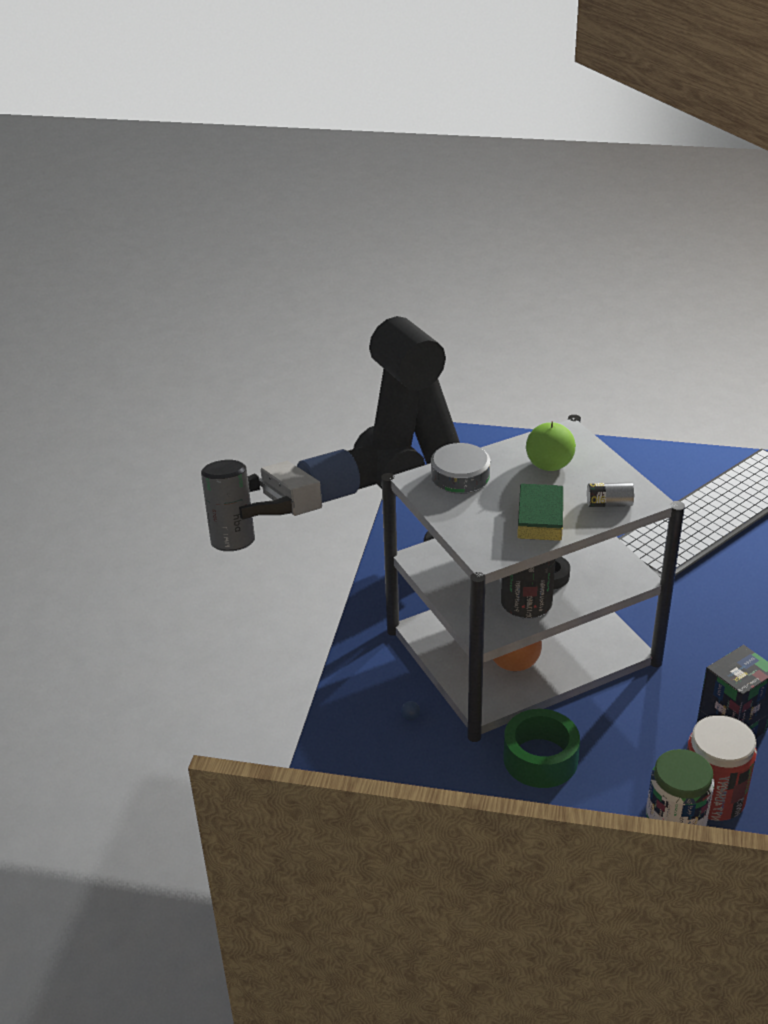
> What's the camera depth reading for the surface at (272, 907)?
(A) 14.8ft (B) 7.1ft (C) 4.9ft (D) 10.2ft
(C) 4.9ft
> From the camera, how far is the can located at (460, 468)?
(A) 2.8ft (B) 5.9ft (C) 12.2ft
(B) 5.9ft
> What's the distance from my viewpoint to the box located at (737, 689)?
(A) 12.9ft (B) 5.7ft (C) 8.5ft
(B) 5.7ft
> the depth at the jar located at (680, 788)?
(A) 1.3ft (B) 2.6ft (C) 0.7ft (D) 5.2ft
(D) 5.2ft
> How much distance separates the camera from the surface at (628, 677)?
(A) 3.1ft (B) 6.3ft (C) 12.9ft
(B) 6.3ft
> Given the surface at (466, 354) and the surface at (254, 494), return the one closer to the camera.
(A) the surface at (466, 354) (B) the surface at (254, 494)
(B) the surface at (254, 494)
